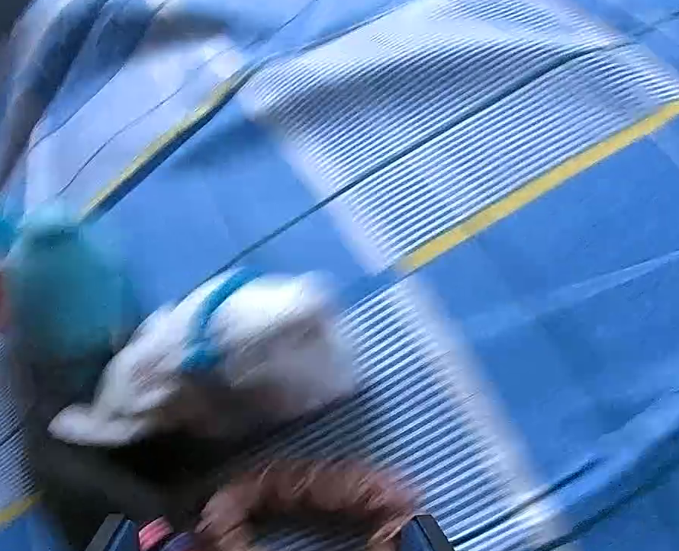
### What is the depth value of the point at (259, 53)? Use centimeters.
The depth is 26 cm.

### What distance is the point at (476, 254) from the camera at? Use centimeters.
About 16 cm.

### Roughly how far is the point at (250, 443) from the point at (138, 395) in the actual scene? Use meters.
They're about 0.04 m apart.

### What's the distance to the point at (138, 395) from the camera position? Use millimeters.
About 148 mm.

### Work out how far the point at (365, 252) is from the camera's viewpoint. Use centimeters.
Depth: 18 cm.

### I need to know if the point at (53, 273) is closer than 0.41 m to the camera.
yes

